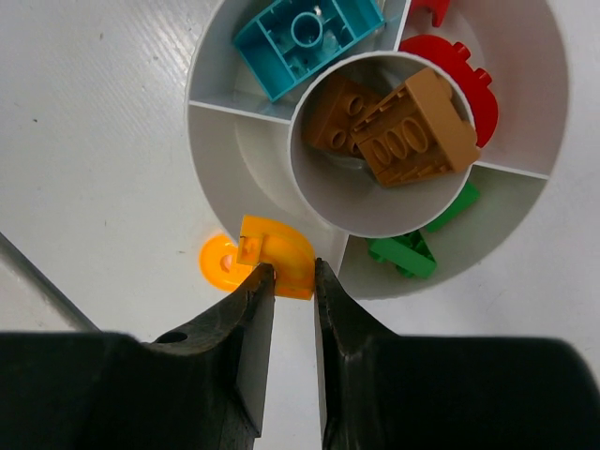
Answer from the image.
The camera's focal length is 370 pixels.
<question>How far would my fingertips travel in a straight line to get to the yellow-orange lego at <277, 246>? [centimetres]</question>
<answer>1.3 cm</answer>
